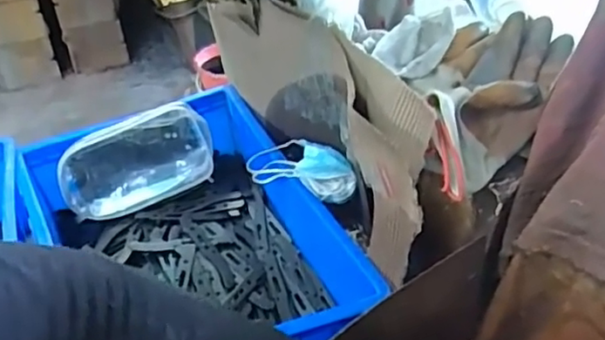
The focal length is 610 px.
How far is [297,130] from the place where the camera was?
2.509ft

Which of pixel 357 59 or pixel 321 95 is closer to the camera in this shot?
pixel 357 59

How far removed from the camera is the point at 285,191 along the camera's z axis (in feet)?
2.312

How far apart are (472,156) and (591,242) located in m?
0.126

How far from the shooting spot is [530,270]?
0.480 m

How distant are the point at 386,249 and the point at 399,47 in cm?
20.1

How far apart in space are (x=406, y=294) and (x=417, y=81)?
0.215 metres

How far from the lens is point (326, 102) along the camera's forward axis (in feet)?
2.225

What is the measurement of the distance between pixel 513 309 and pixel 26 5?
191.8 centimetres

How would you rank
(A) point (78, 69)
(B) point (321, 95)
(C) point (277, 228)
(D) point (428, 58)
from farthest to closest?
(A) point (78, 69)
(C) point (277, 228)
(B) point (321, 95)
(D) point (428, 58)

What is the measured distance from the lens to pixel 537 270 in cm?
47.7

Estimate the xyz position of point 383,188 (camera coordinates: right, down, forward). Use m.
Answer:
(0.077, 0.018, 0.574)

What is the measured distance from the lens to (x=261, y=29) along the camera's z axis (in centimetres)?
68.9

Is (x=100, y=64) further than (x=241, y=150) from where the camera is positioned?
Yes

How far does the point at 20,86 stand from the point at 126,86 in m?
0.366

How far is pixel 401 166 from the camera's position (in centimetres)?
51.3

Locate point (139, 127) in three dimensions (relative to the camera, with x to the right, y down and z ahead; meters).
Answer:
(-0.214, -0.055, 0.794)

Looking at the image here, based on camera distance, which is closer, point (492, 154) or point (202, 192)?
point (492, 154)

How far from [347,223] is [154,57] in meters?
1.697

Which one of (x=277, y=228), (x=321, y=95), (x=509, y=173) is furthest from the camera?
(x=277, y=228)

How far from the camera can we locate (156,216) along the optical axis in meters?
0.782

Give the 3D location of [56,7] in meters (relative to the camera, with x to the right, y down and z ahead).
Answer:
(-0.836, -0.552, 2.053)

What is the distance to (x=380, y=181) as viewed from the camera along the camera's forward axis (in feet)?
1.872
